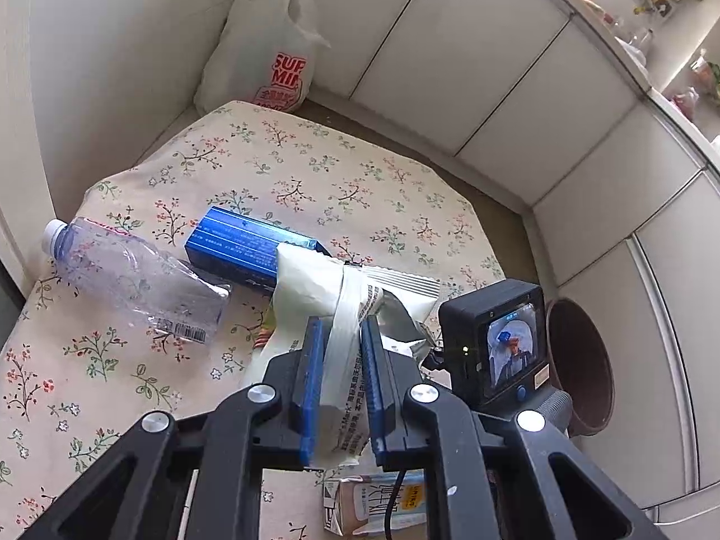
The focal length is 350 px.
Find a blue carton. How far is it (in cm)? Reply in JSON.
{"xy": [229, 245], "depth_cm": 29.1}
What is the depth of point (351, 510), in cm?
21.1
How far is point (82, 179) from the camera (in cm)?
43.8
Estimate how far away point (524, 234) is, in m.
1.215
